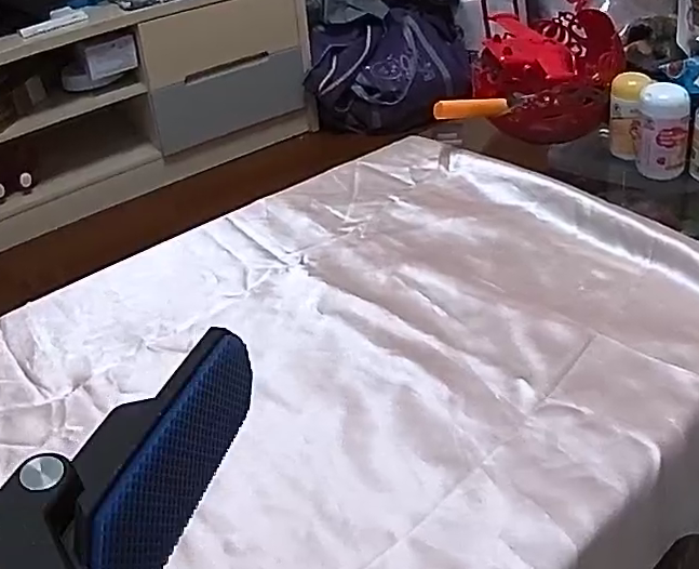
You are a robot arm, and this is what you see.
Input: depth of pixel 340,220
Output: Around 0.72 m.
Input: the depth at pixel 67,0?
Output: The depth is 1.66 m.
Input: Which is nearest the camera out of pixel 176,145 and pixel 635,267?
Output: Closer: pixel 635,267
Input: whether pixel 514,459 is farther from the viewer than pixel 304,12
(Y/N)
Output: N
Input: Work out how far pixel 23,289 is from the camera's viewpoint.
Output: About 1.45 m from the camera.
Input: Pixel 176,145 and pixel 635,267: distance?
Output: I get 1.42 m.
